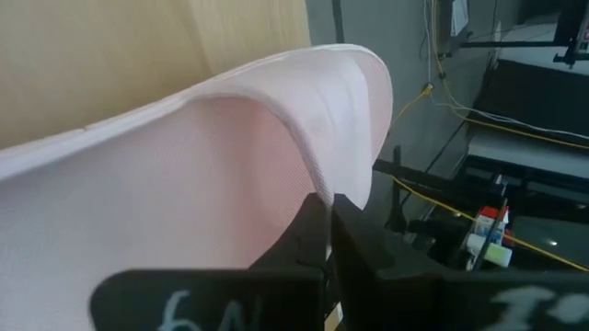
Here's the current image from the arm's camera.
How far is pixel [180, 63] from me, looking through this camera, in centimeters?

It's roughly 14.8 centimeters from the lens.

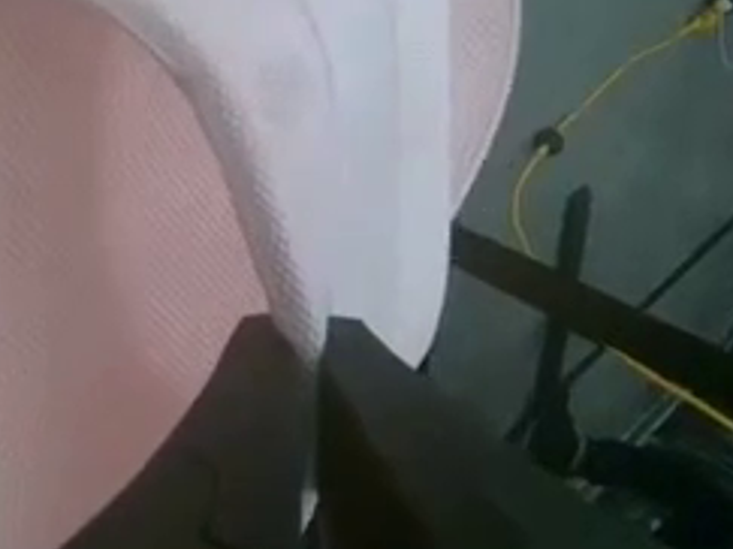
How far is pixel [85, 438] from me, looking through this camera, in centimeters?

It's roughly 17.1 centimeters from the lens.

